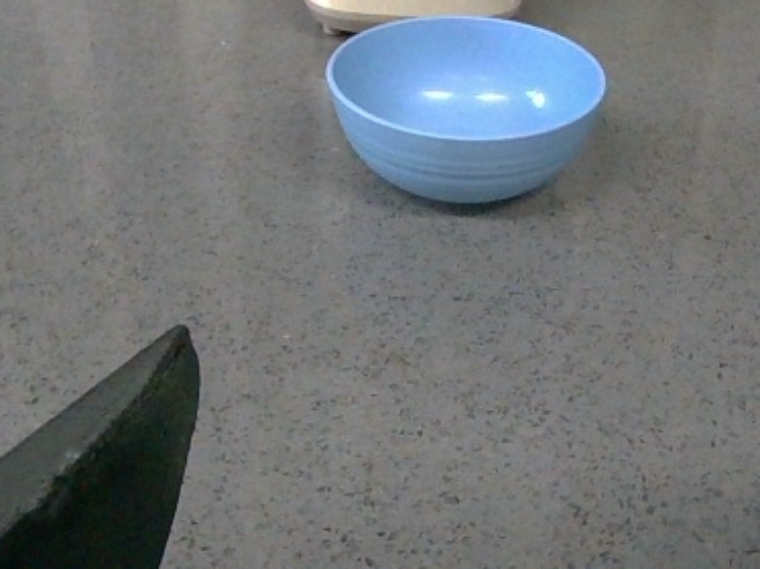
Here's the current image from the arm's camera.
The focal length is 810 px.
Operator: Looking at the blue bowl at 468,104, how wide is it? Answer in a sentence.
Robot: For the blue bowl at 468,104, the width is 11.7 cm.
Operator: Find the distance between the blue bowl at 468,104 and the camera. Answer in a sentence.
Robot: From the viewpoint of this photo, the blue bowl at 468,104 is 45.4 cm away.
